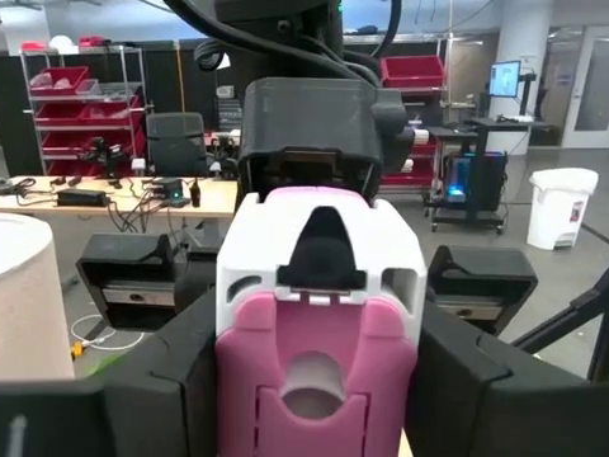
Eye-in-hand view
**Say which is nearer to the lens: the surface at (508, 32) or the surface at (62, 232).**
surface at (62, 232)

**Distance from camera to the surface at (135, 130) minus distance to the surface at (85, 314): what is it, in metres?**
1.83

**Depth reading at the surface at (432, 114), in metres?**
4.60

**How far is the surface at (457, 126) located from the surface at (135, 130), in metres?**
3.34

